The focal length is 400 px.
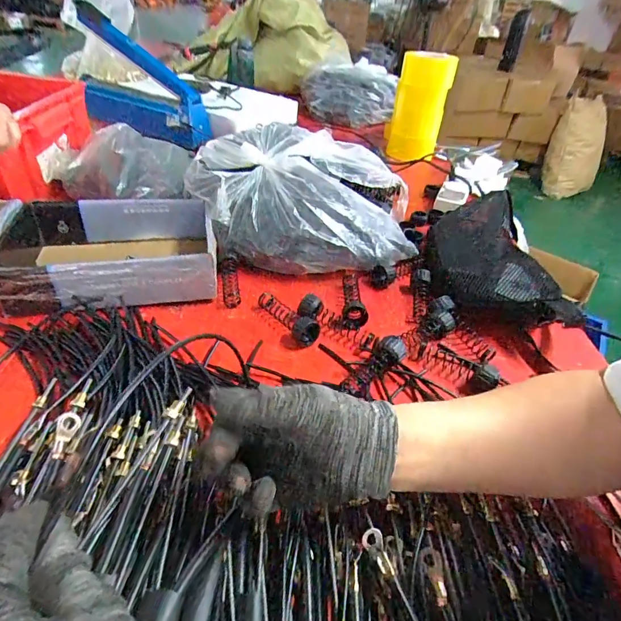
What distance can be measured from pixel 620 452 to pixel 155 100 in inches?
42.33

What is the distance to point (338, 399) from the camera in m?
0.250

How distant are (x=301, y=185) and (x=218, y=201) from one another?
12.0 centimetres

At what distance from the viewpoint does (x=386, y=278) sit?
0.587 m

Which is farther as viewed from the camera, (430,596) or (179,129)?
(179,129)

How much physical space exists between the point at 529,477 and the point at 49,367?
0.451 m

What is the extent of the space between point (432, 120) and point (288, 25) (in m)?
0.675

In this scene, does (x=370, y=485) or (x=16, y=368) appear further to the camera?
(x=16, y=368)

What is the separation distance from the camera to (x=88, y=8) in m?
0.945

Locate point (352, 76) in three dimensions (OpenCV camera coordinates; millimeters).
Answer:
(122, -673, 1164)

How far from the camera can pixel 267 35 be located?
4.287 feet

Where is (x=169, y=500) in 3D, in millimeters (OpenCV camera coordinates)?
(-99, 134, 283)

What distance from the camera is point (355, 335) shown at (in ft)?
1.643

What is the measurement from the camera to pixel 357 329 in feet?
1.659

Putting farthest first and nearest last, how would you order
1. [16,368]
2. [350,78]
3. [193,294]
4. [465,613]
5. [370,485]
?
[350,78], [193,294], [16,368], [465,613], [370,485]

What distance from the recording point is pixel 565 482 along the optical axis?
290 millimetres

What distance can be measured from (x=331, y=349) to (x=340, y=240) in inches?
6.37

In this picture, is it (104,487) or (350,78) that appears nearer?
(104,487)

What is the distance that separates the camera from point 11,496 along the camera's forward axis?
0.874ft

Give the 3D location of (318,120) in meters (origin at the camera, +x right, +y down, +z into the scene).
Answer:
(0.022, -0.552, 1.171)

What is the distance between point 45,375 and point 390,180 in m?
0.611

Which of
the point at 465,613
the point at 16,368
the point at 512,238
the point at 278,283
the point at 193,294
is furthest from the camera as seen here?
the point at 512,238

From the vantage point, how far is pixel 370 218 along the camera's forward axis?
1.916 ft
